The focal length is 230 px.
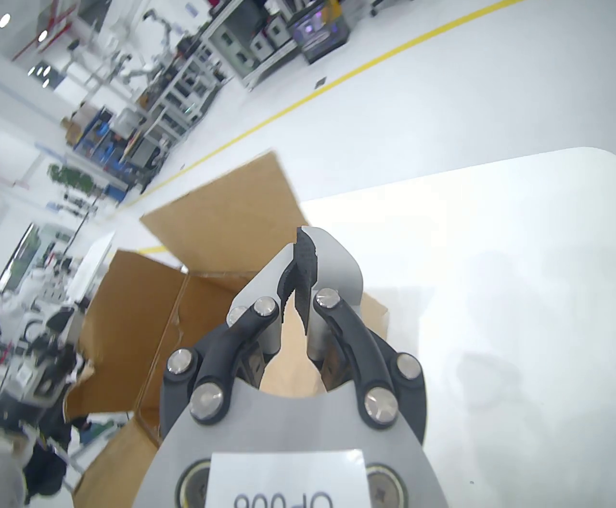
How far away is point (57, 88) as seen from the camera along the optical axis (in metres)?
4.235

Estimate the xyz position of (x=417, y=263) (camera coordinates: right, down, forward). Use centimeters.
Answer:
(16.7, 2.4, 32.5)

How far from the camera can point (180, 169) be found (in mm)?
3648

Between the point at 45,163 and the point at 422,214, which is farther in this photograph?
the point at 45,163

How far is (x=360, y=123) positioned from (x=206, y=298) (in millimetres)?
1541

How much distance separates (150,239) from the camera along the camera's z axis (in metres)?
3.095

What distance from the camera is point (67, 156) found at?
4401 mm

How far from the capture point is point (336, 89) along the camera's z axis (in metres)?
1.854

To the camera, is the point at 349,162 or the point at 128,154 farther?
the point at 128,154

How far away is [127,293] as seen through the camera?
0.337 metres

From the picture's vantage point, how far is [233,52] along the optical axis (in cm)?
284.1

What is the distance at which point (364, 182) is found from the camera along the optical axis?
128.0 centimetres

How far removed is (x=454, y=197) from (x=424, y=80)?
145.2 cm

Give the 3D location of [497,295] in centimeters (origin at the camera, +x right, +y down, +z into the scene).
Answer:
(22.9, 5.6, 25.4)

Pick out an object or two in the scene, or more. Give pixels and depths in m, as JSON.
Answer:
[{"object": "white table", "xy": [480, 215], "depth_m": 0.296}]

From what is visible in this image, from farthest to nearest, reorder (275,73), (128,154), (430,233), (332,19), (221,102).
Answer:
(128,154) > (221,102) > (275,73) > (332,19) > (430,233)

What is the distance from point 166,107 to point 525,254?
534.7cm

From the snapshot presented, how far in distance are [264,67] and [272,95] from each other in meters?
0.549
